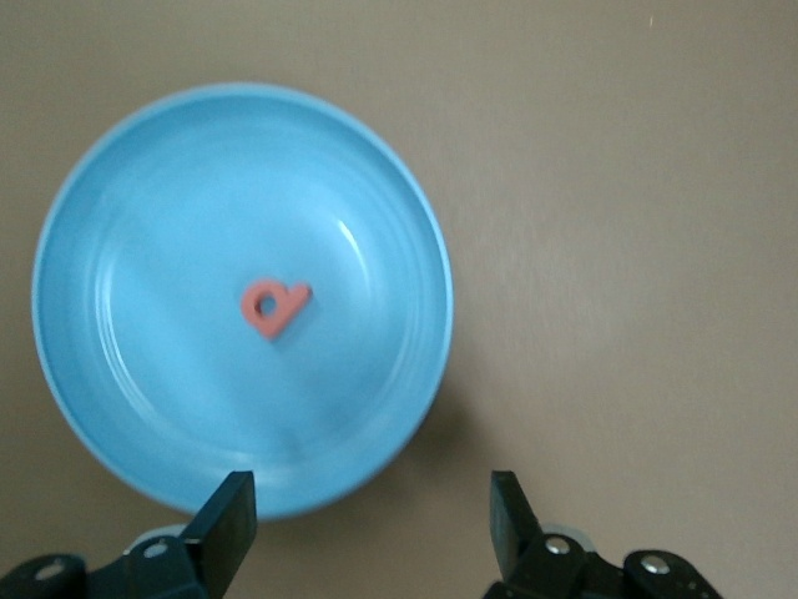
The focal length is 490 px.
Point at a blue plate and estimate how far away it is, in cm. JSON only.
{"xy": [226, 190], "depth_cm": 24.1}
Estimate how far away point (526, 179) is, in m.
0.237
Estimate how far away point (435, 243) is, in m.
0.217
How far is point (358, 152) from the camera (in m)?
0.225
